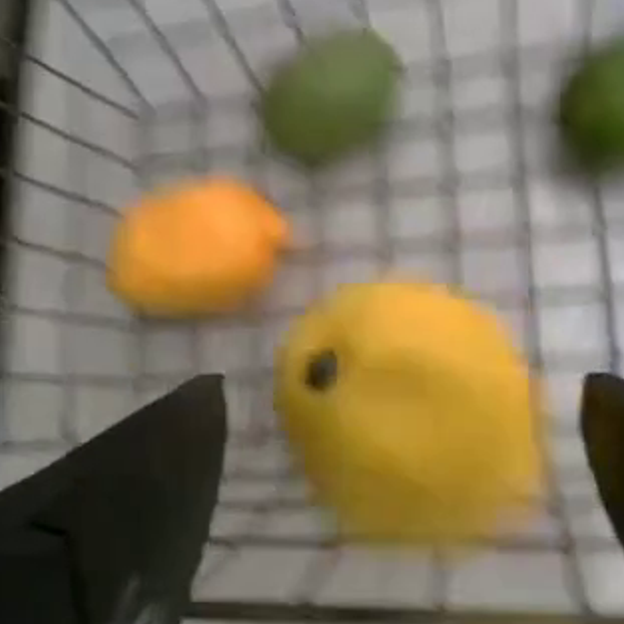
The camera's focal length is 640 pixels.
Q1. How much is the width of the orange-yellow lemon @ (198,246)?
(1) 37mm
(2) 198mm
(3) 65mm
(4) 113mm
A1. 3

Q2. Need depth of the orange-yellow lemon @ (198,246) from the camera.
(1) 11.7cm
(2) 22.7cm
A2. 2

